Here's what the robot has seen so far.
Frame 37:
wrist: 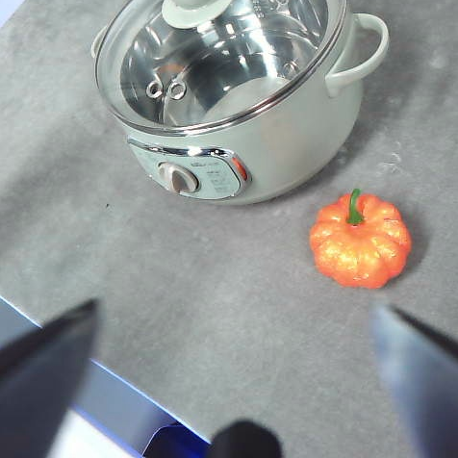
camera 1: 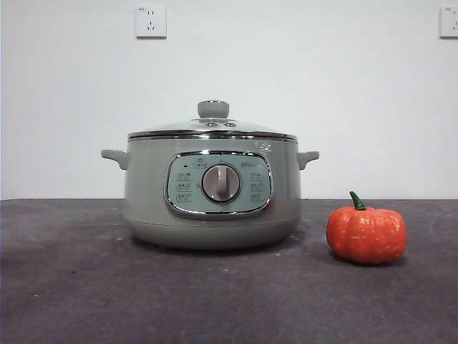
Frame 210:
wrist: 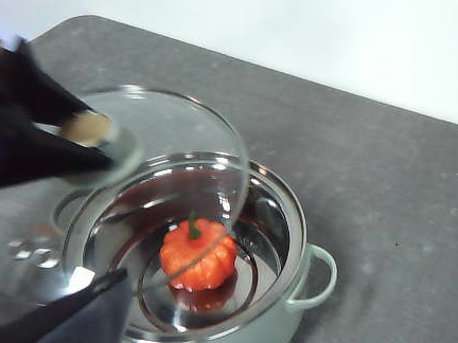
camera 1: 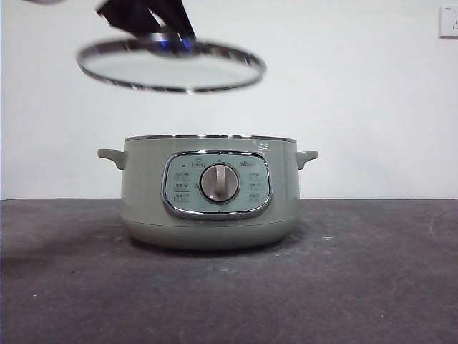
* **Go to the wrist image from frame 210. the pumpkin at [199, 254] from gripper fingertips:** 14 inches
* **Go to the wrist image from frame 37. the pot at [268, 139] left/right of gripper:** Right
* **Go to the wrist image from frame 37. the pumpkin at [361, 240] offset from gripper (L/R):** 4 inches to the right
